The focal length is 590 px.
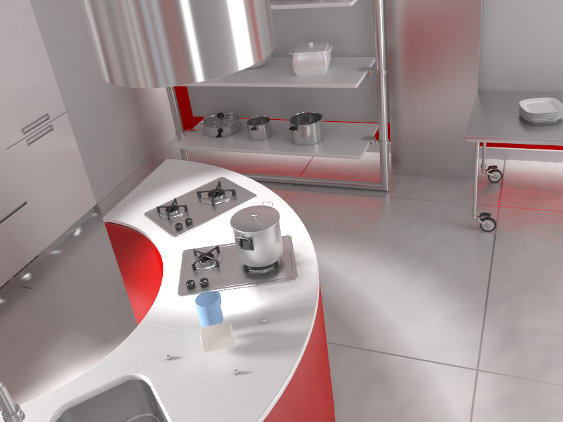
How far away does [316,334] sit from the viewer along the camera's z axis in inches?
81.6

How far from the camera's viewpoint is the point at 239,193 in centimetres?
281

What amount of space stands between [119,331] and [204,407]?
1812 mm

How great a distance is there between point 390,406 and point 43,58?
3.07 metres

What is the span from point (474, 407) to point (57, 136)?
3.14 m

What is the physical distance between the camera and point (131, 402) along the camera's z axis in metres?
1.96

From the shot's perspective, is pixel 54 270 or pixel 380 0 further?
pixel 54 270

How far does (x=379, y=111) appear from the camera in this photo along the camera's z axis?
13.3ft

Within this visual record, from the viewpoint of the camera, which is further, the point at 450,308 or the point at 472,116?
the point at 472,116

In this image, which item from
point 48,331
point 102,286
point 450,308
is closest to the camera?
point 450,308

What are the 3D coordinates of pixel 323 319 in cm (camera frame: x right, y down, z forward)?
(16, 42, 230)

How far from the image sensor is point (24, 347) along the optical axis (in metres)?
3.41

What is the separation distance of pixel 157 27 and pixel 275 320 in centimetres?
103

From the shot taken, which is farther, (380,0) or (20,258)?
(20,258)

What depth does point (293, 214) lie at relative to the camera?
2606mm

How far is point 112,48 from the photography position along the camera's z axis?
6.20 feet

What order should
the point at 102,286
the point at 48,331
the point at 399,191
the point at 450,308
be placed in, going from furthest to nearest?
the point at 399,191
the point at 102,286
the point at 48,331
the point at 450,308

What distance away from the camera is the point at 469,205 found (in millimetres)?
4084

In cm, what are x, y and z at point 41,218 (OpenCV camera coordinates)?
(-165, 5, 405)

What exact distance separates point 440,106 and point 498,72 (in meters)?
0.43

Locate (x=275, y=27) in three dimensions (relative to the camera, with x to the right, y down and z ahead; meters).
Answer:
(-0.04, -1.35, 4.35)

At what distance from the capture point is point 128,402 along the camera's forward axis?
1954mm

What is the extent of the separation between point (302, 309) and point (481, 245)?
6.56 feet
